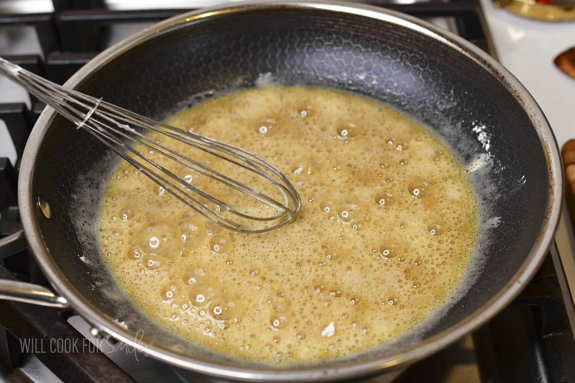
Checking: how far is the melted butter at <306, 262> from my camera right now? about 46.5 cm
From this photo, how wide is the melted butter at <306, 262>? about 20.5 cm
